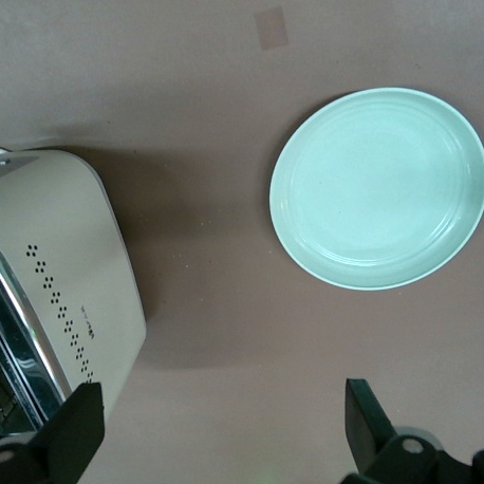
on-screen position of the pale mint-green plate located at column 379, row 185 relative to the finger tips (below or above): Above.
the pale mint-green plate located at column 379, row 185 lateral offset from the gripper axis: Right by 132 millimetres.
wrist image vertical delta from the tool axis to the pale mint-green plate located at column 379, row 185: Up by 89 millimetres.
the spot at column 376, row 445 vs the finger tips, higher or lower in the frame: Lower.
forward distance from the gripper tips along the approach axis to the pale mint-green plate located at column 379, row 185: 237 millimetres.
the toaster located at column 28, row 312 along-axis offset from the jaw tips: 106 millimetres.
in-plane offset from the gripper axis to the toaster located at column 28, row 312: Left by 139 millimetres, up by 2 millimetres.
